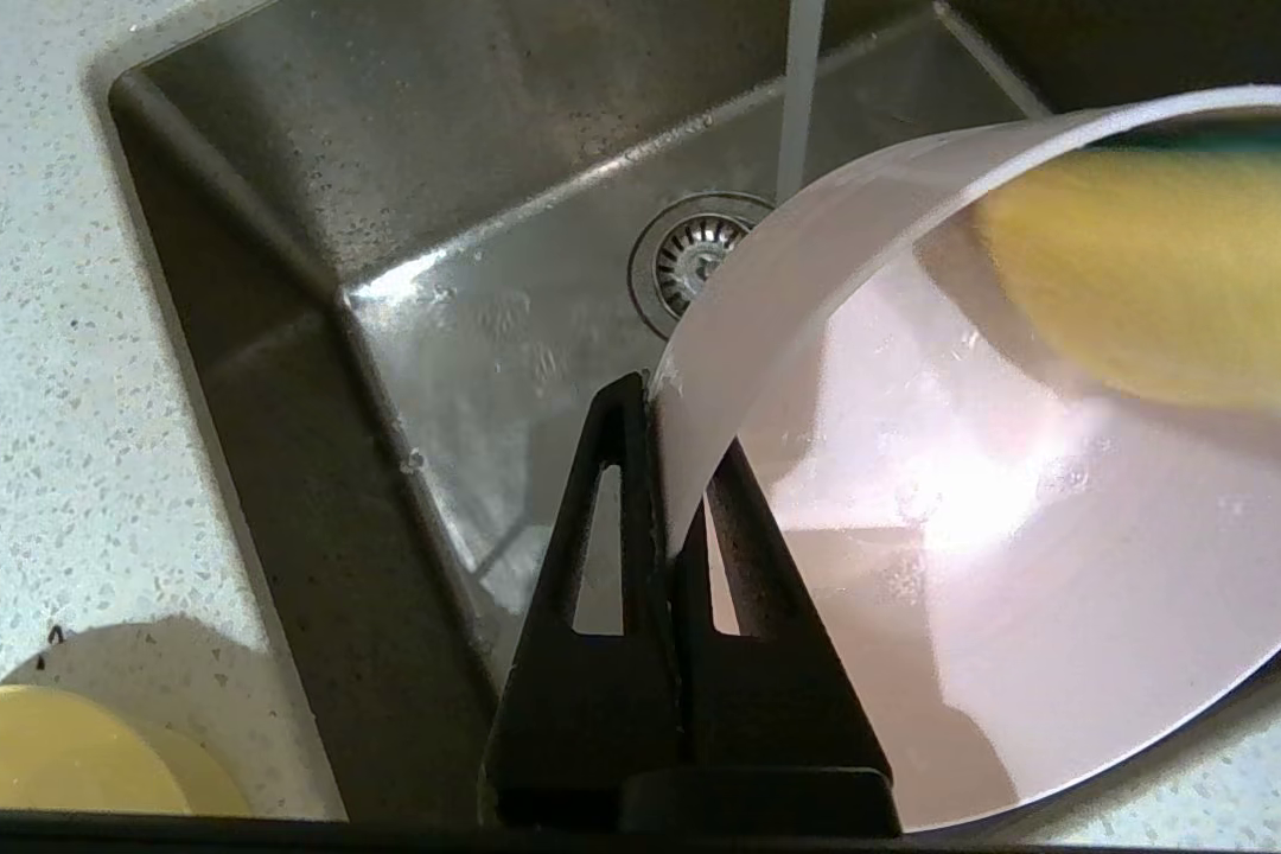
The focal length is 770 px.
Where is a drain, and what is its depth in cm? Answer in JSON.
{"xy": [689, 239], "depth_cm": 52.1}
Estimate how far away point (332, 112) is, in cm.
40.6
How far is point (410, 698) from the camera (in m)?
0.33
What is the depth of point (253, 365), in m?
0.35
